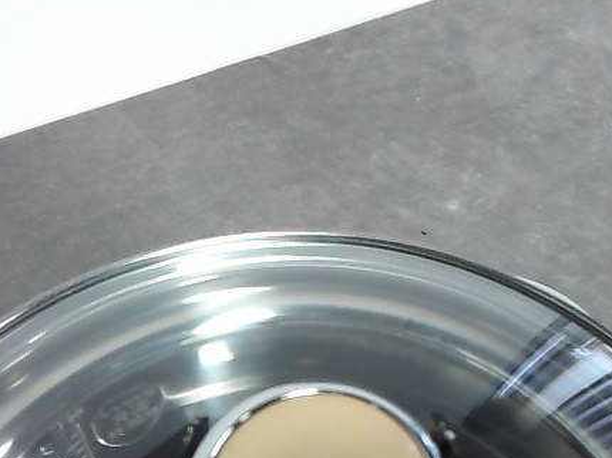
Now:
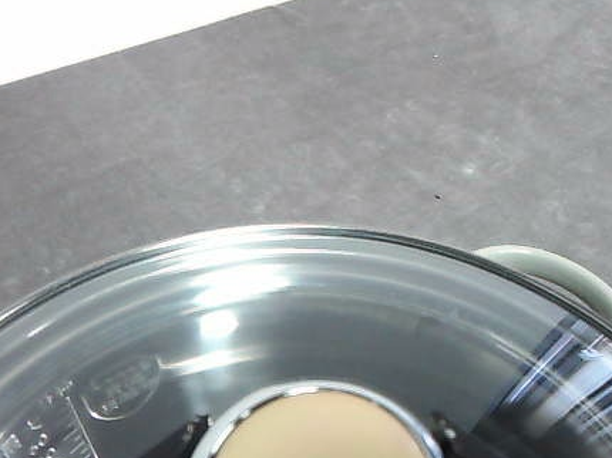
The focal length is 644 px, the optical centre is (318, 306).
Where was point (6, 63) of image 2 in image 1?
[5, 117]
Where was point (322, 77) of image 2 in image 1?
[309, 122]
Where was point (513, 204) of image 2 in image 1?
[496, 237]
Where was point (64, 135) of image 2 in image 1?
[62, 185]
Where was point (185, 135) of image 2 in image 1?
[179, 181]
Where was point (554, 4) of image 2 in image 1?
[529, 47]
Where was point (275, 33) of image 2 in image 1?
[263, 82]
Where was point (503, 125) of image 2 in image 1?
[484, 163]
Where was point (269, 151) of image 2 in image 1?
[261, 194]
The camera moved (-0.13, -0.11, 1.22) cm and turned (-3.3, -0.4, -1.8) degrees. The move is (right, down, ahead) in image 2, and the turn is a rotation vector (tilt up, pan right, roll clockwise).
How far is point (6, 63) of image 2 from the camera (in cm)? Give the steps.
Match in image 1: (5, 117)
Lens distortion: small
Corrected for the turn = (5, 117) rotated by (3.3, 0.4, 1.8) degrees = (11, 67)
Parallax in x = 11 - 6 = 5 px, too small to triangulate
Depth by eye: about 51.9 cm
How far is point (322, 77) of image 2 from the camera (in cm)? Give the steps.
Match in image 1: (309, 122)
Lens distortion: small
Corrected for the turn = (309, 122) rotated by (3.3, 0.4, 1.8) degrees = (320, 81)
Parallax in y = 81 - 77 = 4 px, too small to triangulate
Depth by eye: about 53.2 cm
